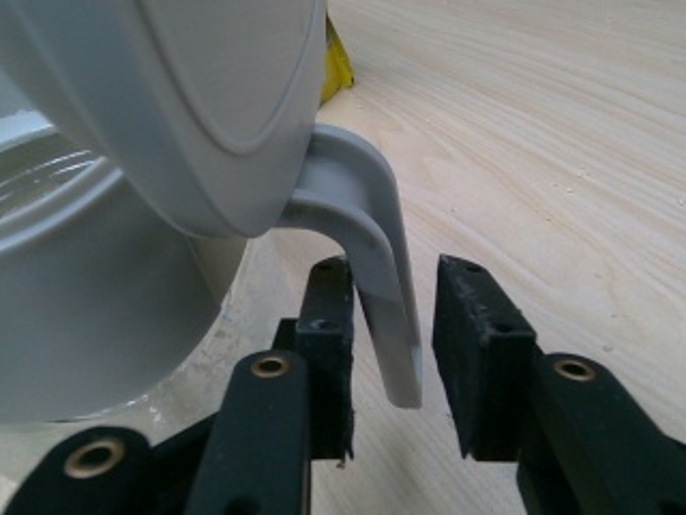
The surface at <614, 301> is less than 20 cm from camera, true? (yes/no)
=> yes
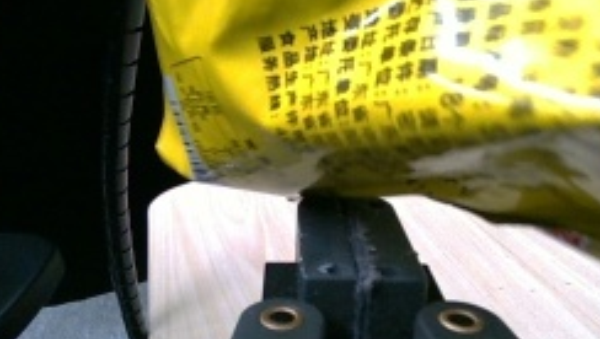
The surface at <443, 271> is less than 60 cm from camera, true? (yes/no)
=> yes
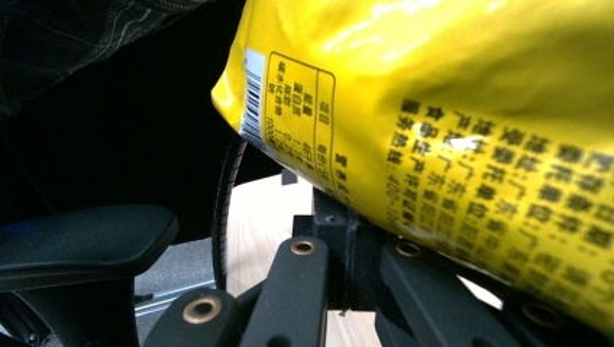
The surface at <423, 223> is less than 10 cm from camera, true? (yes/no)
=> yes
